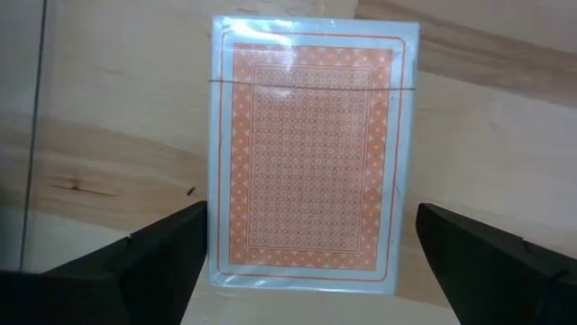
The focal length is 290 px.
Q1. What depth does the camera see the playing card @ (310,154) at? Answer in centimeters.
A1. Depth: 9.7 cm.

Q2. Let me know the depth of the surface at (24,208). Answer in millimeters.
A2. 118 mm from the camera.

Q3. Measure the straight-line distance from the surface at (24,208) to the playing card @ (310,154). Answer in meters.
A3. Around 0.118 m, point to point.

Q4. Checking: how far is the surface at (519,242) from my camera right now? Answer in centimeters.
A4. Estimated at 7.4 cm.

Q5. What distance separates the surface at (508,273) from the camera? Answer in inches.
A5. Roughly 2.7 in from the viewpoint.

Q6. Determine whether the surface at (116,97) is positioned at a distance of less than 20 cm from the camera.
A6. yes

